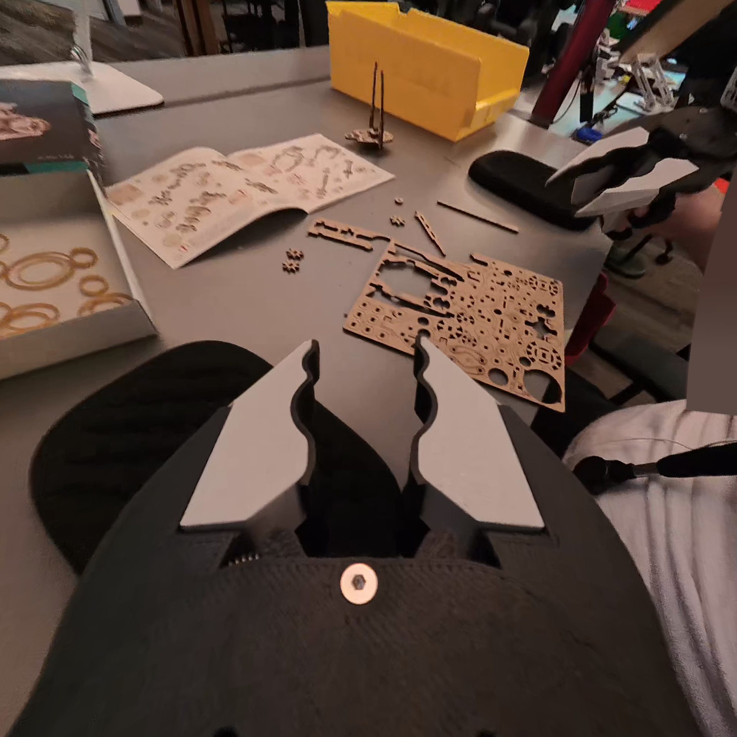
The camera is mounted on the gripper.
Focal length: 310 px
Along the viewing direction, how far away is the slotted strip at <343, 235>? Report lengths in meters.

About 0.314 m

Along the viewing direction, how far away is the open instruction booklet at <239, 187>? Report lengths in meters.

About 0.304 m

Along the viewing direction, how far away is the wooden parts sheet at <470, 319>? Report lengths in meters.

About 0.274 m

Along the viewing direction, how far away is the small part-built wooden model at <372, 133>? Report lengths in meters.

About 0.430 m

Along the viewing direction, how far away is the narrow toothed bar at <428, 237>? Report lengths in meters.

About 0.340 m

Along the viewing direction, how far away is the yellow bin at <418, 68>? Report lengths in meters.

About 0.466 m

